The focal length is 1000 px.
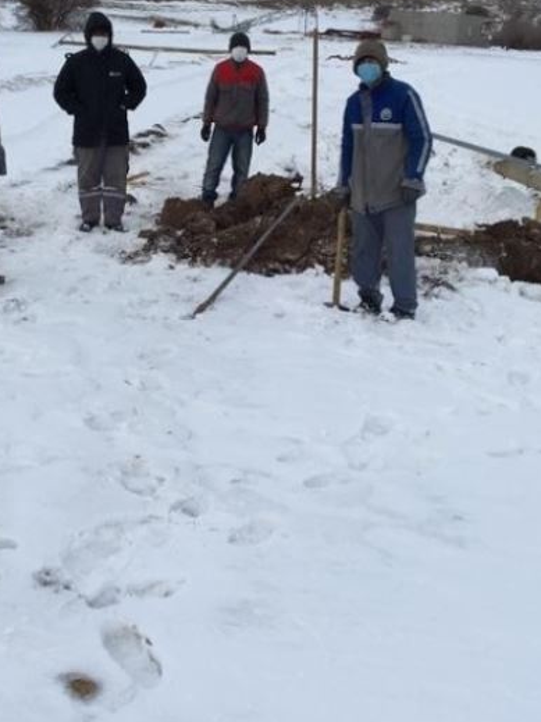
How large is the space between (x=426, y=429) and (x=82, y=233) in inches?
160

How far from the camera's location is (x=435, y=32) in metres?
36.3

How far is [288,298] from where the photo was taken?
7.00m

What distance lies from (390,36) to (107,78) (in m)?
29.7

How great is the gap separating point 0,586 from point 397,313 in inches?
148

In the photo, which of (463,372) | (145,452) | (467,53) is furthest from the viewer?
(467,53)

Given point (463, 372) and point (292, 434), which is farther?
point (463, 372)

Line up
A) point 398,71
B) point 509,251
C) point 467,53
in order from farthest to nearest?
1. point 467,53
2. point 398,71
3. point 509,251

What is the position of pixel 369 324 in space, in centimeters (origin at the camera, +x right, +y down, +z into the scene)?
(64, -24, 657)

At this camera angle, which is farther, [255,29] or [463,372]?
[255,29]

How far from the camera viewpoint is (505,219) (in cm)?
938

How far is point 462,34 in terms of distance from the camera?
35433 millimetres

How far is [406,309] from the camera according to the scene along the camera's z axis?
21.9ft

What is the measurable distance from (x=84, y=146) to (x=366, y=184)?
8.93ft

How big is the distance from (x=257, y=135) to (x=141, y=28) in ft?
89.8

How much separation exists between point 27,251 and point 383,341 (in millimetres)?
3008

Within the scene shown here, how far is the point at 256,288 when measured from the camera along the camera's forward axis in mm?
7188

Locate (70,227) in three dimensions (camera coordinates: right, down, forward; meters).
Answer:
(-1.70, -1.14, 8.35)

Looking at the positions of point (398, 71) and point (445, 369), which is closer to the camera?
point (445, 369)

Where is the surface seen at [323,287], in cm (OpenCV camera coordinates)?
(38, -54, 724)

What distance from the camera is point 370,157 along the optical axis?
20.8ft

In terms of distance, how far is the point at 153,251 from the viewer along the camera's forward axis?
7.78 meters

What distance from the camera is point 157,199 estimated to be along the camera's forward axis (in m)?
9.49
